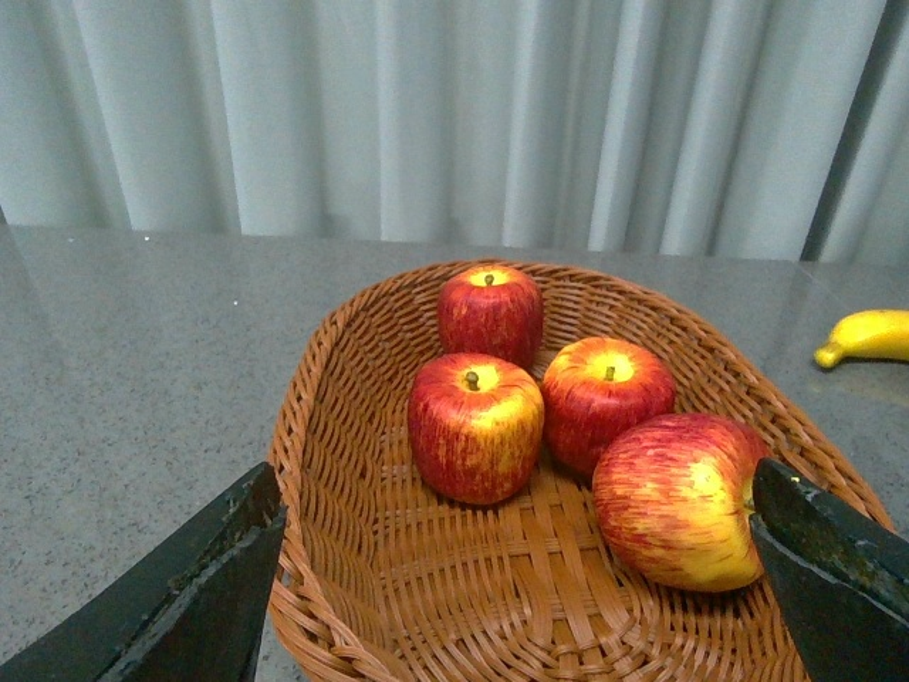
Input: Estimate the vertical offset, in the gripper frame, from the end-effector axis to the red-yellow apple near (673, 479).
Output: 81 mm down
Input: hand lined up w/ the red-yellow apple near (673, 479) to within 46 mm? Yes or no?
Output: no
